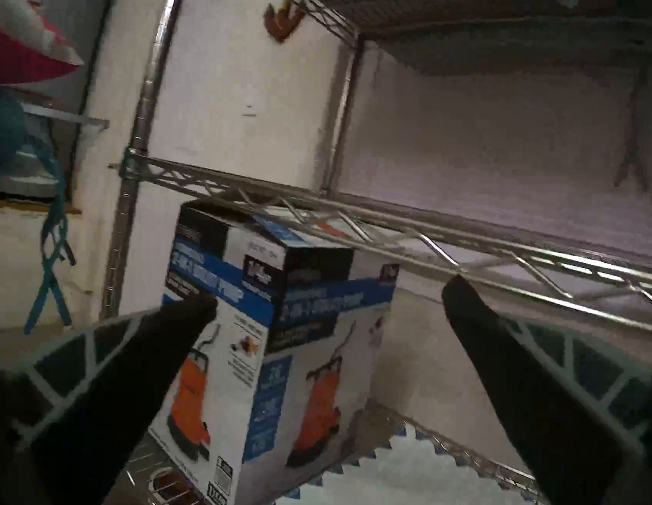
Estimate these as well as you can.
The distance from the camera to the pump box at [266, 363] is thirty-eight centimetres.
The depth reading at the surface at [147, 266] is one hundred forty-nine centimetres.
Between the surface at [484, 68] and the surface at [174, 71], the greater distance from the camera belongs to the surface at [174, 71].
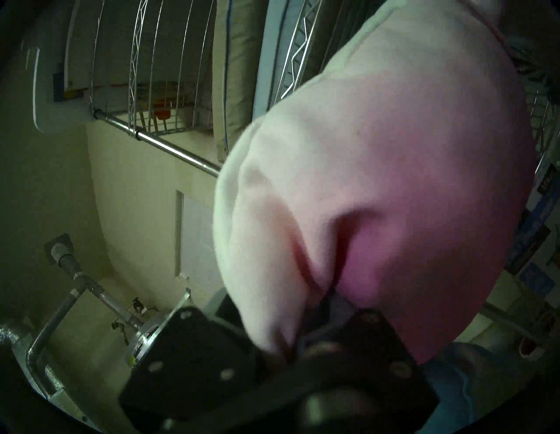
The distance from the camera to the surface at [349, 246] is nine centimetres.
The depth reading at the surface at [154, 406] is four centimetres.
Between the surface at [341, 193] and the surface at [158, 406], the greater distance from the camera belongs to the surface at [341, 193].
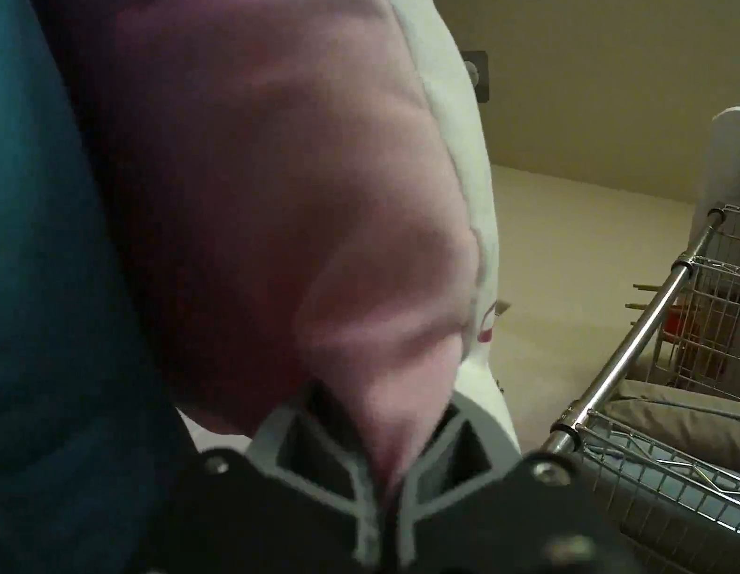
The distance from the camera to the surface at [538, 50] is two hundred seven centimetres.
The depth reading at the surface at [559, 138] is two hundred twenty-one centimetres.
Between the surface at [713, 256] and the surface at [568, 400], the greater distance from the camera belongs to the surface at [568, 400].
